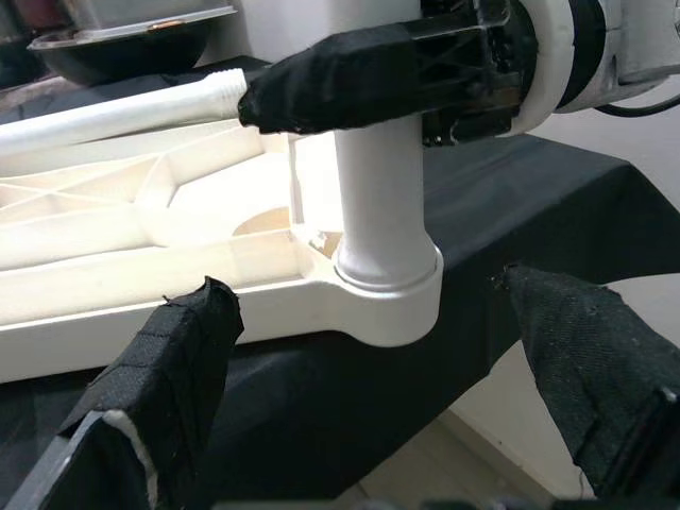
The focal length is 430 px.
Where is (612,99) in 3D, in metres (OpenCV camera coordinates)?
(0.113, -0.067, 0.174)

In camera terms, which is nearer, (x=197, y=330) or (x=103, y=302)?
(x=197, y=330)

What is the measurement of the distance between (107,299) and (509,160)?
1.132 feet

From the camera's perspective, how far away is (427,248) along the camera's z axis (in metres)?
0.210

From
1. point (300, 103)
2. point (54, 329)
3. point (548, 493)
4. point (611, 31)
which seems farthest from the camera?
point (548, 493)

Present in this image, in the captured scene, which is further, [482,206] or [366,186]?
[482,206]

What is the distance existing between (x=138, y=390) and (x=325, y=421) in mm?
200

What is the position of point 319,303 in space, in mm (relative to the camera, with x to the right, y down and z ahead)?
(-11, 23, 220)

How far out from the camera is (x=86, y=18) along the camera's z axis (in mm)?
802

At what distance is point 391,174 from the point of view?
173mm

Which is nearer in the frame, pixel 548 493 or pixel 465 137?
pixel 465 137

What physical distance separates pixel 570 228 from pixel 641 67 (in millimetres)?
200

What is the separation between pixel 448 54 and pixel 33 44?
100.4 centimetres

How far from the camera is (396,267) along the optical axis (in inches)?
7.92

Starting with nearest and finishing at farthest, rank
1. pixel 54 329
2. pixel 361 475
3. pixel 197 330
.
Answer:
pixel 197 330 < pixel 54 329 < pixel 361 475

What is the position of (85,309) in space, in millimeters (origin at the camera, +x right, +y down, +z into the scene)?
(-128, 25, 214)

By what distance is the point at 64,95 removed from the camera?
77.5cm

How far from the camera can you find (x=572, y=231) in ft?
1.115

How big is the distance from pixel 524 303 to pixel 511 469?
854mm

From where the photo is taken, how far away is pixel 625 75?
0.525 ft

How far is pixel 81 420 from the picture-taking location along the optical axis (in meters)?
0.059

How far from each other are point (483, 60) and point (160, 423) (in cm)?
11.4

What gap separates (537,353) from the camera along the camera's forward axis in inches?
3.48
